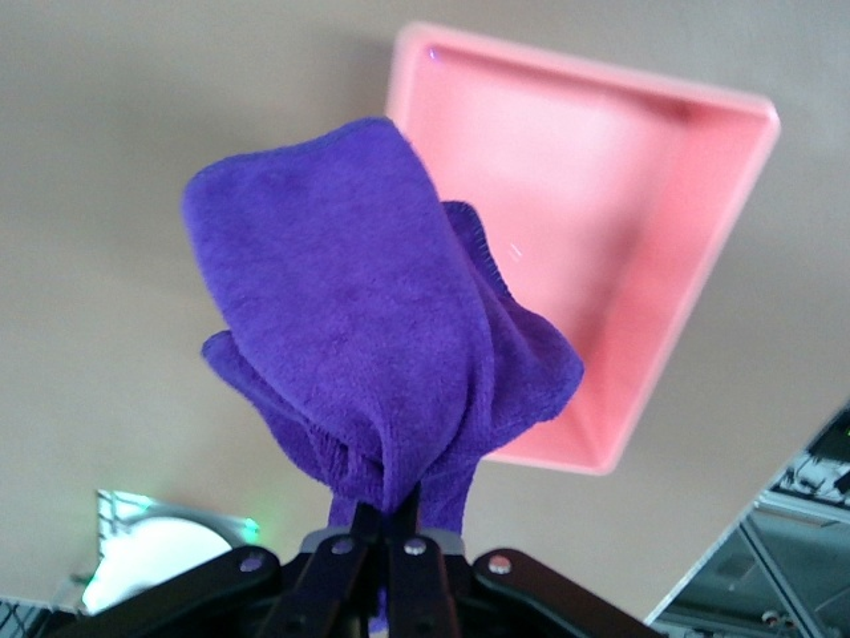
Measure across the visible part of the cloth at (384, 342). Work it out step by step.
Actual size: about 12.8 cm
Edges: (241, 155), (476, 463)
Size in the image = sqrt((476 - 241)^2 + (463 - 155)^2) = 387 px
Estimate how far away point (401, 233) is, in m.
0.169
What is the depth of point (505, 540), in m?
0.675
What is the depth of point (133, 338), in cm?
52.3
